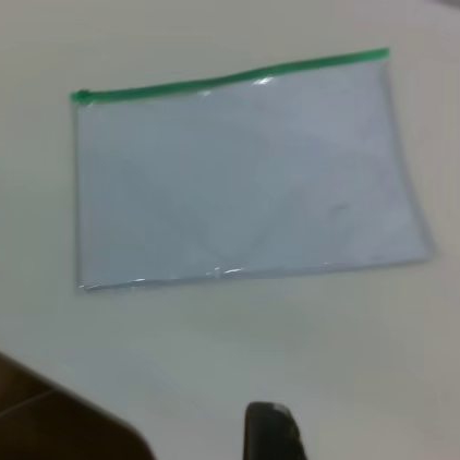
- Determine whether the whole bag is wider than 200 millimetres.
- Yep.
- Compute the depth of the whole bag in camera coordinates.
- ~604 millimetres.
